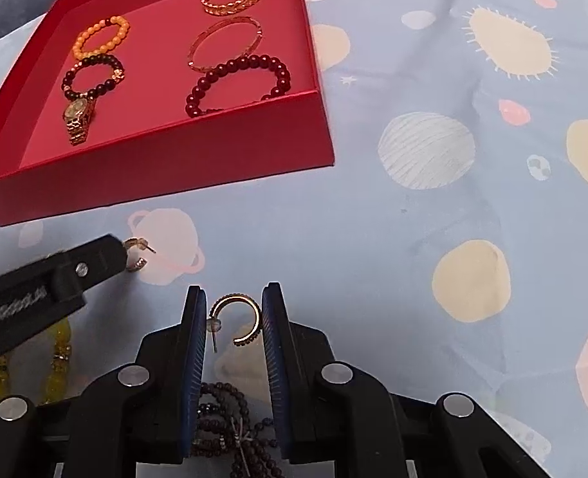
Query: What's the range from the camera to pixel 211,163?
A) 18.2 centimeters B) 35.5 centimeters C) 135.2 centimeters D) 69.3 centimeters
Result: A
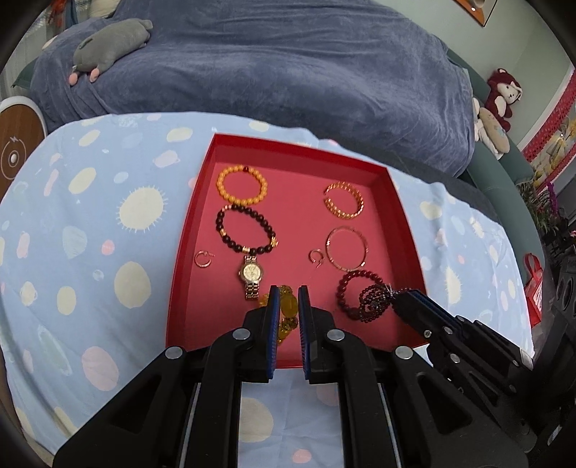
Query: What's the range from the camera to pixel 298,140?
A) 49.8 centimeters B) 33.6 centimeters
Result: B
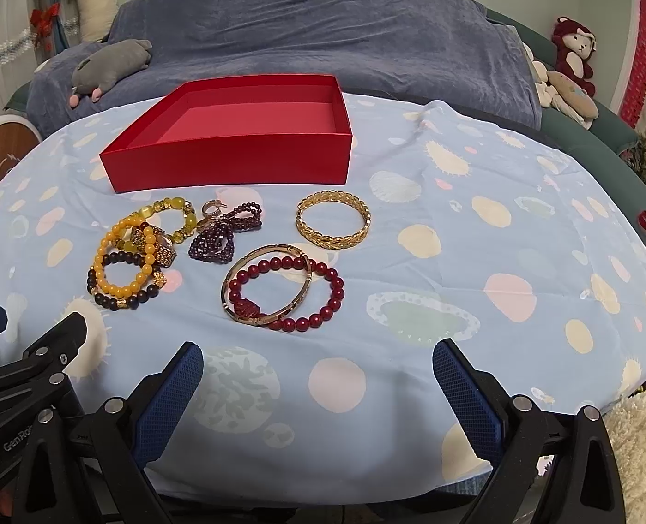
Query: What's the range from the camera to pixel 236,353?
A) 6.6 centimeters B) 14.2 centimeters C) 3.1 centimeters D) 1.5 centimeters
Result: B
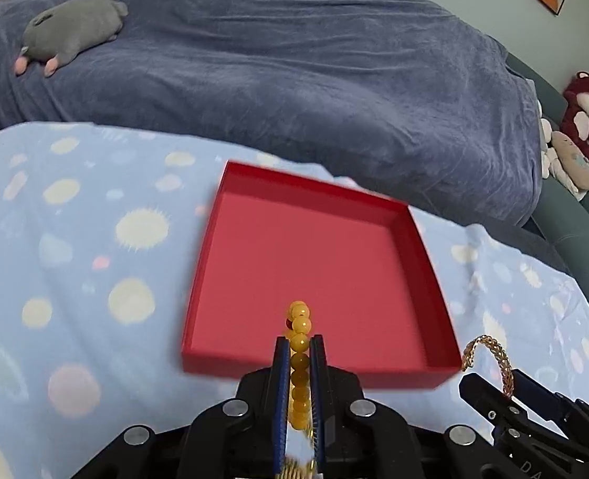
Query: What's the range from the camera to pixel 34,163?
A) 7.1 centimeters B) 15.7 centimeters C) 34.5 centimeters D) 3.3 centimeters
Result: C
